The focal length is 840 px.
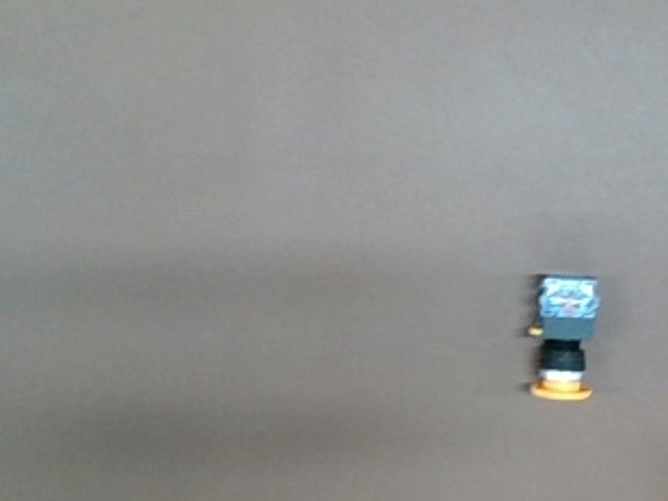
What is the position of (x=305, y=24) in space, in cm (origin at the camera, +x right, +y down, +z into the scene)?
(-1.4, -13.5, 53.2)

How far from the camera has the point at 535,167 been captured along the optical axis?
1.704 ft

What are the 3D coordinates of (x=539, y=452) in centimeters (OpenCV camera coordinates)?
(13.5, 13.4, 53.3)

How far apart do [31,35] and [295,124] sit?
165 mm

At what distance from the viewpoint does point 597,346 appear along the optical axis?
0.522 m

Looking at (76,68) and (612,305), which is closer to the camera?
(612,305)

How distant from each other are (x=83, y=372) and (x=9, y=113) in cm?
16.6

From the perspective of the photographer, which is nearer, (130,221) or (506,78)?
(506,78)

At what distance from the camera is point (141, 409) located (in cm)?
56.7

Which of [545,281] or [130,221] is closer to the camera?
[545,281]

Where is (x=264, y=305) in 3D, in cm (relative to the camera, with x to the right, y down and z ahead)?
(-4.2, 3.6, 55.0)

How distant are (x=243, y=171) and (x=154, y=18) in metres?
0.103

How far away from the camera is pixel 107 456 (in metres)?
0.572

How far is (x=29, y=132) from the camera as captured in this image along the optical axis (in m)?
0.562

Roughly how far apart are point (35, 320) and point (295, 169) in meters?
0.194

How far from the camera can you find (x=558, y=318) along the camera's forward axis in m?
0.503

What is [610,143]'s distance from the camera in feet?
1.678

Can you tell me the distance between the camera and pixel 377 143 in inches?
20.95

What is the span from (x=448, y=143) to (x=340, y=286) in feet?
0.370

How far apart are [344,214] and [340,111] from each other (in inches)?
2.49

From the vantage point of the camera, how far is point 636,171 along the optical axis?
51.0 centimetres
